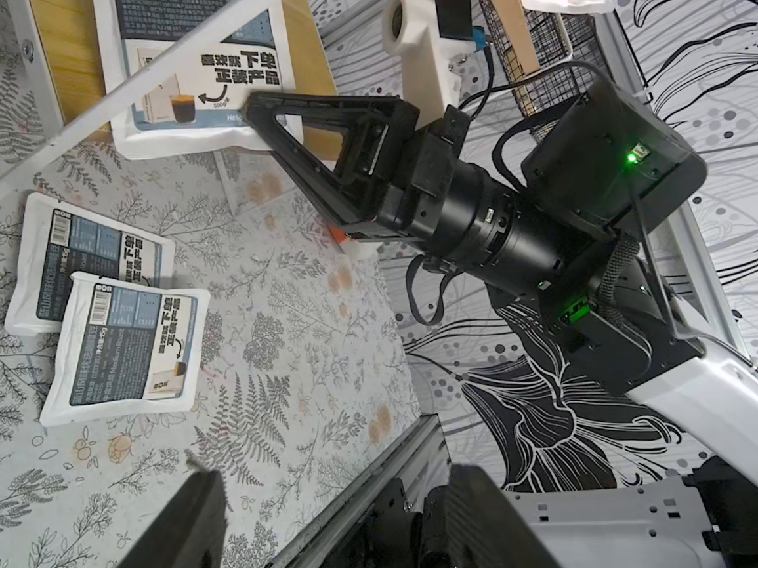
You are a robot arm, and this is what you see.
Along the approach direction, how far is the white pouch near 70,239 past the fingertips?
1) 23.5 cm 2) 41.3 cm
1
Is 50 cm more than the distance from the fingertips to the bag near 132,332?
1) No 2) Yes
2
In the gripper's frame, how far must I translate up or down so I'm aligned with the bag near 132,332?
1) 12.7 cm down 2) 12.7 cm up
1
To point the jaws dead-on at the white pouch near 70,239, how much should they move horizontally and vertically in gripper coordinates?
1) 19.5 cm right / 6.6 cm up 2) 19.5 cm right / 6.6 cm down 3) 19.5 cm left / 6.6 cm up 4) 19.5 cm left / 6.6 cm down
4
